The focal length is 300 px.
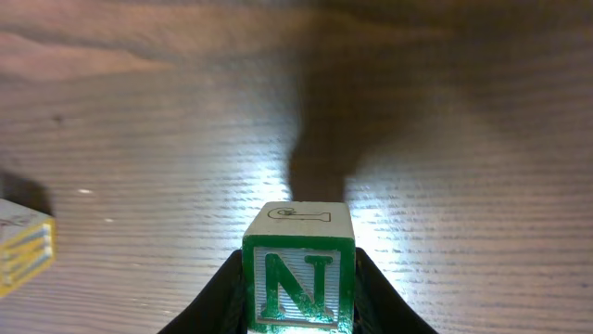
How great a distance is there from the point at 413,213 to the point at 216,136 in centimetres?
8.6

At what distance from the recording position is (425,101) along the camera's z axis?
4.17 inches

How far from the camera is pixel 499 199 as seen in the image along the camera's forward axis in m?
0.112

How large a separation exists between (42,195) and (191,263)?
0.084 m

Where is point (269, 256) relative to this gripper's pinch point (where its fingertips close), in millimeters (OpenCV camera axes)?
(-6, -12, -18)

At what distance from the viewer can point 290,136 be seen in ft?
0.389

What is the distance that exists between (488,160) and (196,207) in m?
0.120

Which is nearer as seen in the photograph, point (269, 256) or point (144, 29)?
point (269, 256)

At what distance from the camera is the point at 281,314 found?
80mm

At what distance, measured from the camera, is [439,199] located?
11.6 cm

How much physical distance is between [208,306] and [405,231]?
0.291ft

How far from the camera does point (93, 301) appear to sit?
16.9 centimetres

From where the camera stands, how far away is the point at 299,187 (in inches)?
4.91

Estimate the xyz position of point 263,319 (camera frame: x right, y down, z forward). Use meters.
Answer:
(-0.008, 0.041, 0.080)

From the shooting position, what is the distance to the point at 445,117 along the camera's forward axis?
0.349 feet

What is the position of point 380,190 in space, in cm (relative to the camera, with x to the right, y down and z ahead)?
(3.4, 1.0, 11.9)

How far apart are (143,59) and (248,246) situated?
0.292 feet

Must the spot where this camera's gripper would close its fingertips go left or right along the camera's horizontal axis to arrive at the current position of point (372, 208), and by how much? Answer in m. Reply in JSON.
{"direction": "right", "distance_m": 0.032}

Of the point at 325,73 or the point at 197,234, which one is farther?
the point at 197,234

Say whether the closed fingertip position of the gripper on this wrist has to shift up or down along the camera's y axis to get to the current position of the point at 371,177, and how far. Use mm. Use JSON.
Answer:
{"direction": "up", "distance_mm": 30}

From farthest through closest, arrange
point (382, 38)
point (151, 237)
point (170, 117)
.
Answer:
point (151, 237) → point (170, 117) → point (382, 38)

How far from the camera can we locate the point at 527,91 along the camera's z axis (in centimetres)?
9.9

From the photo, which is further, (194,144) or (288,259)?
(194,144)

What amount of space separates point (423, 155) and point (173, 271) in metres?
0.129

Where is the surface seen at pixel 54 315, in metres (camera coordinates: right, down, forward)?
(-0.144, 0.090, 0.179)

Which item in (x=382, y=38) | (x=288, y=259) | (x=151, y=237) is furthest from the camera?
(x=151, y=237)

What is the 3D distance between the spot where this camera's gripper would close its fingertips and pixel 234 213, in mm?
49
